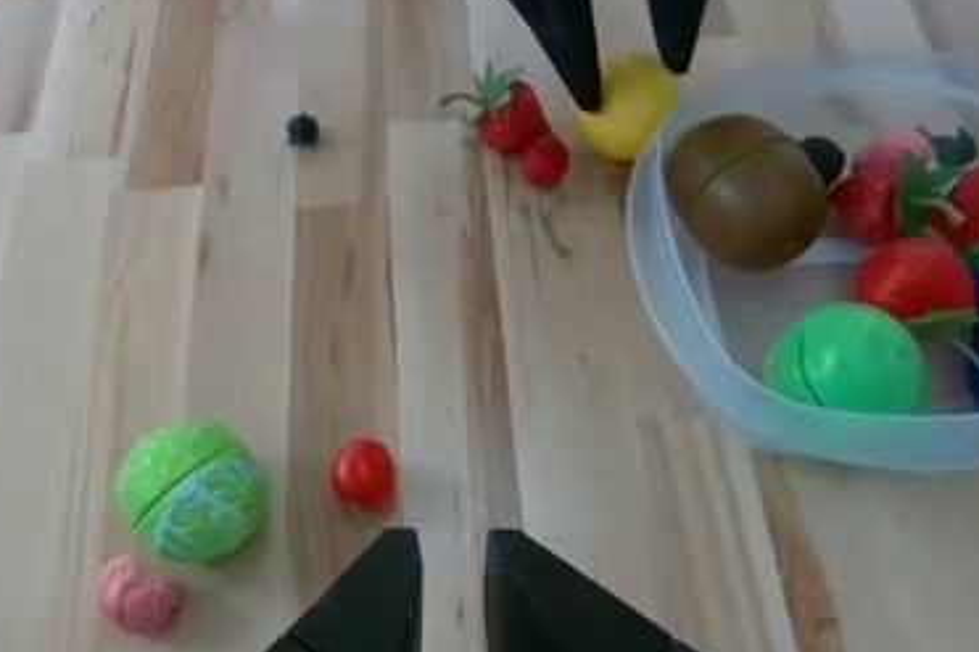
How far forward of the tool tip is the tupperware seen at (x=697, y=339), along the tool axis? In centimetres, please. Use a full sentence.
Looking down the gripper's axis, the fingertips are behind the tupperware seen at (x=697, y=339) by 20.7 cm.
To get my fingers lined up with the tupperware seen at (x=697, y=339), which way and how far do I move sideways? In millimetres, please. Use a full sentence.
Lining my fingers up with the tupperware seen at (x=697, y=339) takes a sideways move of 101 mm right.
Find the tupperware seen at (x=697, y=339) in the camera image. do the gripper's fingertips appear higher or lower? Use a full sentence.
The gripper's fingertips are lower in the camera image.
